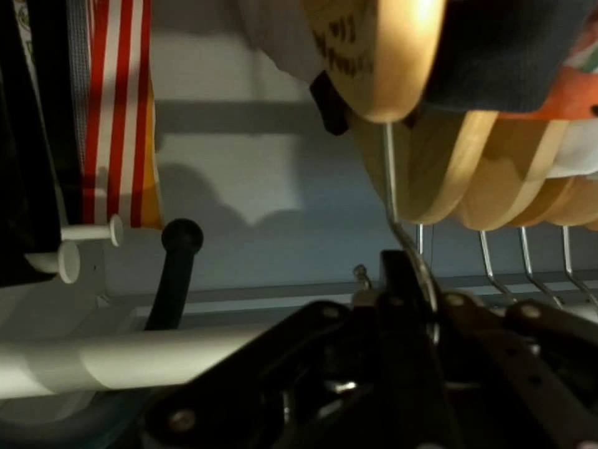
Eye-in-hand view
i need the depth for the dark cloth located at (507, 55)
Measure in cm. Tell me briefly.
The dark cloth located at (507, 55) appears at a camera distance of 13.3 centimetres.

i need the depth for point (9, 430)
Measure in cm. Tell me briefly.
Point (9, 430) appears at a camera distance of 12.4 centimetres.

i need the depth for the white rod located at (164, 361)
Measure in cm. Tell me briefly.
The white rod located at (164, 361) appears at a camera distance of 21.0 centimetres.

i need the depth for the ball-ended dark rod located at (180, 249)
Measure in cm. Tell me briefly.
The ball-ended dark rod located at (180, 249) appears at a camera distance of 31.8 centimetres.

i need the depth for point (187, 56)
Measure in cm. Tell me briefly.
Point (187, 56) appears at a camera distance of 43.5 centimetres.

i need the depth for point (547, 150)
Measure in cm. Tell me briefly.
Point (547, 150) appears at a camera distance of 16.9 centimetres.

